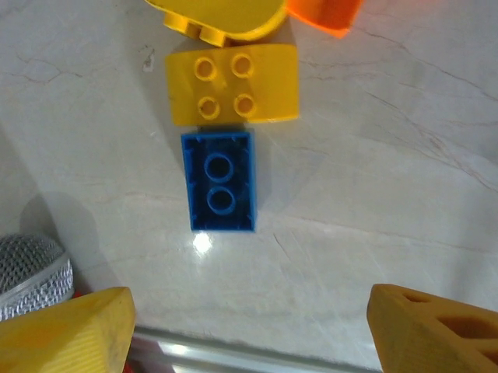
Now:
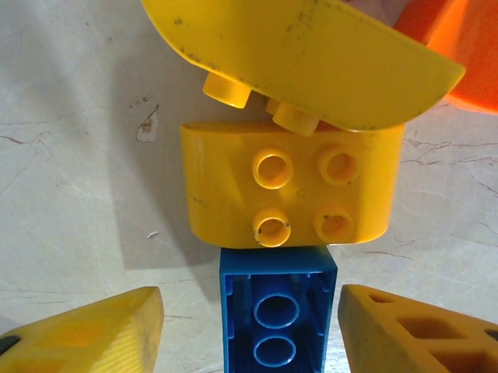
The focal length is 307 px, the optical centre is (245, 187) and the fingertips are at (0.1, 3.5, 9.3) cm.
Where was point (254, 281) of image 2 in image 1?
[204, 145]
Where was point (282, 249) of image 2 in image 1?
[222, 129]
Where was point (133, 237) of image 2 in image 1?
[141, 136]
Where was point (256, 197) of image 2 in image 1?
[199, 89]
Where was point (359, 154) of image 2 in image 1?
[253, 57]
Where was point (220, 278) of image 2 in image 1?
[181, 141]
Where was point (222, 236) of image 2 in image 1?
[184, 117]
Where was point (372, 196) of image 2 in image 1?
[270, 88]
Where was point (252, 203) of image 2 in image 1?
[198, 95]
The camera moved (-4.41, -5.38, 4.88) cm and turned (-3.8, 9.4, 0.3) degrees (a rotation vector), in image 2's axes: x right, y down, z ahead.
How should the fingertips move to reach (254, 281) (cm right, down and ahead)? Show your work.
Match in image 1: (204, 145)
Lens distortion: small
With the camera's turn undone = (204, 145) rotated by (3.8, -9.4, -0.3) degrees = (150, 122)
Shift in y = 122 - 281 = -159 px
Pixels from centre = 122 - 187 = -65 px
Depth = (focal length · move down - pixels from centre · move ahead) / shift = (307 · (-5.38) - (-65) · 4.88) / (-159) = (-1651.66 - (-317.2)) / (-159) = -1334.46 / (-159) = 8.4 cm
Right of the camera = (x - centre x) · depth / focal length = (254 - 245) · 8.4 / 307 = 0.2 cm
Down from the camera = (y - centre y) · depth / focal length = (281 - 187) · 8.4 / 307 = 2.6 cm
Offset = (right, down, depth) - fingertips = (0.2, 2.6, 8.4) - (0.1, 3.5, 9.3) = (0.1, -0.9, -0.9) cm
Between the fingers? maybe
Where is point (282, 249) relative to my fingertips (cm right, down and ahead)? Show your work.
Match in image 1: (222, 129)
Lens distortion: small
With the camera's turn undone = (222, 129) rotated by (3.8, -9.4, -0.3) degrees = (169, 106)
Shift in y = 106 - 249 = -143 px
Pixels from centre = 106 - 187 = -81 px
Depth = (focal length · move down - pixels from centre · move ahead) / shift = (307 · (-5.38) - (-81) · 4.88) / (-143) = (-1651.66 - (-395.28)) / (-143) = -1256.38 / (-143) = 8.8 cm
Right of the camera = (x - centre x) · depth / focal length = (282 - 245) · 8.8 / 307 = 1.1 cm
Down from the camera = (y - centre y) · depth / focal length = (249 - 187) · 8.8 / 307 = 1.8 cm
Offset = (right, down, depth) - fingertips = (1.1, 1.8, 8.8) - (0.1, 3.5, 9.3) = (1.0, -1.7, -0.5) cm
Between the fingers? maybe
